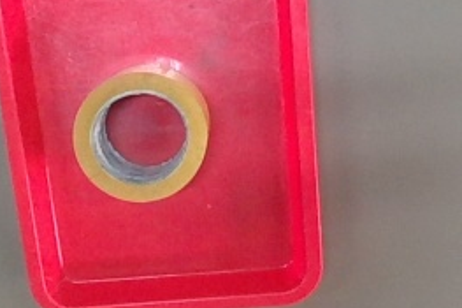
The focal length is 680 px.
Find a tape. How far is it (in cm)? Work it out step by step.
Pixel: (125, 180)
Edge pixels: (93, 183), (192, 85)
Span in the image = sqrt((192 - 93)^2 + (183 - 85)^2) = 139 px
Real span: about 11.7 cm
Depth = focal length * real span / span in the image = 680 * 11.7 / 139 = 57.2 cm
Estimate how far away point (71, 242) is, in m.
0.634
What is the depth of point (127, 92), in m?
0.565
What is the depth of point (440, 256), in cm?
63.7
